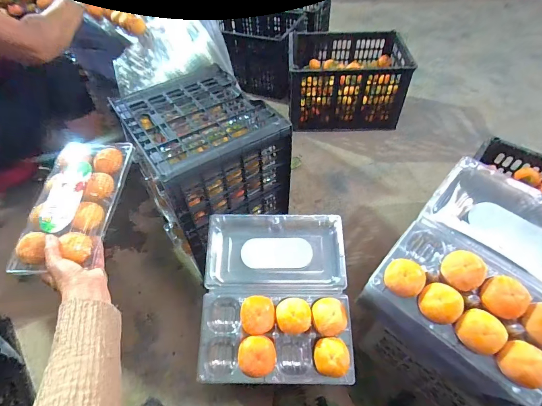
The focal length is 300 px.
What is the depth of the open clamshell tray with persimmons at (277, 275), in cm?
55.6
